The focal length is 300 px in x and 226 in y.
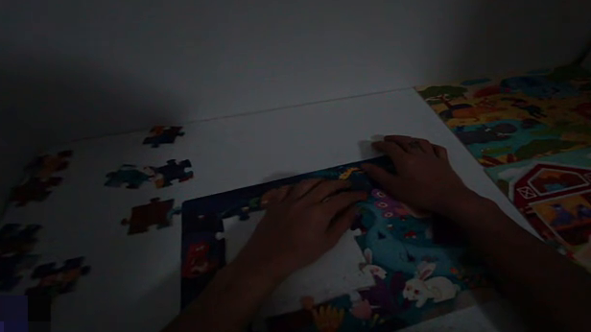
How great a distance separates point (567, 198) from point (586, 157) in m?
0.095

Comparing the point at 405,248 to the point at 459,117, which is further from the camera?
the point at 459,117

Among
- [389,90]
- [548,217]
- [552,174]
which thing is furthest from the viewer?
[389,90]

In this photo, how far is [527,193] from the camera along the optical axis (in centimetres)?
31.2

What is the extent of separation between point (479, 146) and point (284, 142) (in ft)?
0.905

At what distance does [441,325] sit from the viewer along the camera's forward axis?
24.9 centimetres

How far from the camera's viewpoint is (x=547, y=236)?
27.6cm

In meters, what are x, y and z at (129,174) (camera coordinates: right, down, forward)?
(-0.217, 0.013, 0.450)

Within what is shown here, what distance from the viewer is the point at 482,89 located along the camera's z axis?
1.471ft

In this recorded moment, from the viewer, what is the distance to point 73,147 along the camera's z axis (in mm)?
518

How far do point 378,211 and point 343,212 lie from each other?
0.046 metres

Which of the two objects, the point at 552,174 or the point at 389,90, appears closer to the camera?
the point at 552,174

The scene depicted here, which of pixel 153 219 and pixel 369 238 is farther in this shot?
pixel 153 219

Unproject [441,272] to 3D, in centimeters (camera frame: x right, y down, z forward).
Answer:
(14.2, 13.8, 27.6)

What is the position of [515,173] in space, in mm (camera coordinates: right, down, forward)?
(274, 12, 330)

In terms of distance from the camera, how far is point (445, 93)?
18.05 inches

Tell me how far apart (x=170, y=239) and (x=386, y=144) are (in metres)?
0.290

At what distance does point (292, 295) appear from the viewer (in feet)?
0.967

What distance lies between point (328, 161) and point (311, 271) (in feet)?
0.577

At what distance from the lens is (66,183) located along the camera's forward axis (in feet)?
1.518

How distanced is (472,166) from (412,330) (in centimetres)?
24.6

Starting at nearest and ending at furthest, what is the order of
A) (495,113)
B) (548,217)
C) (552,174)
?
(548,217)
(552,174)
(495,113)

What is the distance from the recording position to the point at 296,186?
1.109 feet
